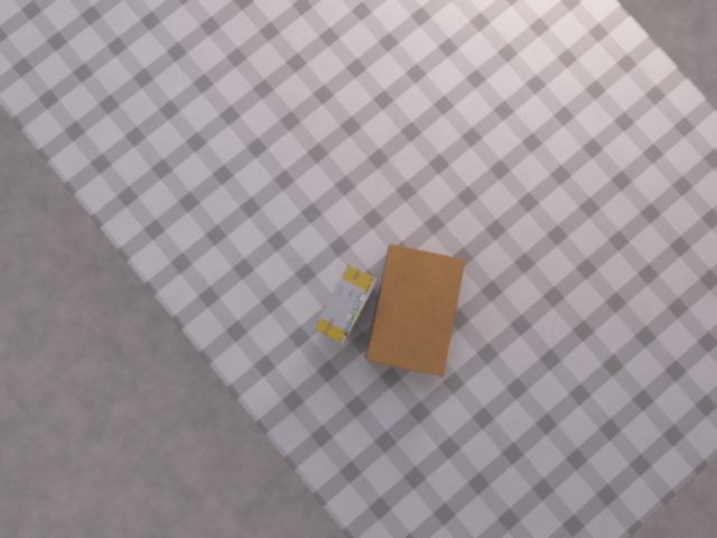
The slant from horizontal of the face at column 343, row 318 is 0°.
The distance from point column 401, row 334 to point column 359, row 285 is 4 inches.
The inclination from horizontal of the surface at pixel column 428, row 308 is 0°.
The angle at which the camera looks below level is 85°.
